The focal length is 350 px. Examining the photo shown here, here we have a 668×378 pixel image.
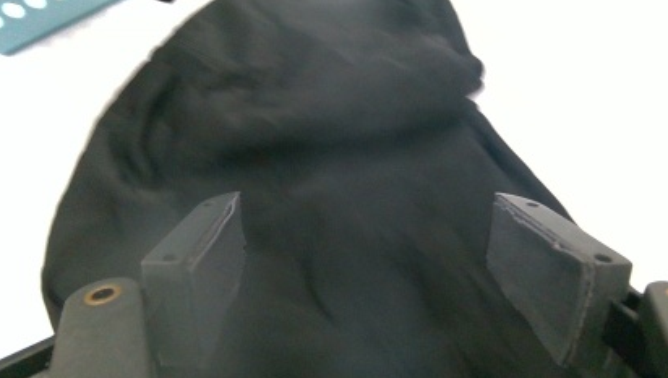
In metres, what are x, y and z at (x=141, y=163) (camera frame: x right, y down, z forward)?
(-0.098, -0.013, 0.178)

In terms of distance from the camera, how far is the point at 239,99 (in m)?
0.20

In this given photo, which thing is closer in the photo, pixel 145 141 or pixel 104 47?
pixel 145 141

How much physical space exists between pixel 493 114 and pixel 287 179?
0.362 ft

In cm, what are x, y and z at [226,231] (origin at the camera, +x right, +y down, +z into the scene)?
(-2.5, 1.0, 8.3)

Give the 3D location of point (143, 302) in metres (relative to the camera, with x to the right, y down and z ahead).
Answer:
(-0.034, 0.020, 0.062)

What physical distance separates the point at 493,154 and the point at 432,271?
7.0 centimetres

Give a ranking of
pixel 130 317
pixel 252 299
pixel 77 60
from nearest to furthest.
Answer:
pixel 130 317 → pixel 252 299 → pixel 77 60

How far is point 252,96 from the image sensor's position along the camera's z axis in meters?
0.20

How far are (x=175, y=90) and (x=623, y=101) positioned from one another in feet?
0.80

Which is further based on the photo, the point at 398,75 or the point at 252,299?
the point at 398,75

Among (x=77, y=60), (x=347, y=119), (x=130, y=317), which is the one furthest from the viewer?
(x=77, y=60)

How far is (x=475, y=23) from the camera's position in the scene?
22.0 cm

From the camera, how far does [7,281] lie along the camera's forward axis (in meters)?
0.16

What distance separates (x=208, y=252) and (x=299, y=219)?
0.09 meters

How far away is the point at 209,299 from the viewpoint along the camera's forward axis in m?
0.07

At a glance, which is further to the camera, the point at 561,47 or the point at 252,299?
the point at 561,47

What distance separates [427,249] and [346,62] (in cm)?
12.2

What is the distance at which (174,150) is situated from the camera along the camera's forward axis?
0.18 meters

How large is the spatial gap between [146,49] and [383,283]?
0.23 m

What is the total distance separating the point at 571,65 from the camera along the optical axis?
19.3 centimetres

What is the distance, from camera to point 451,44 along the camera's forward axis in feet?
0.68

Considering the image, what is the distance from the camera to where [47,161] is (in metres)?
0.20
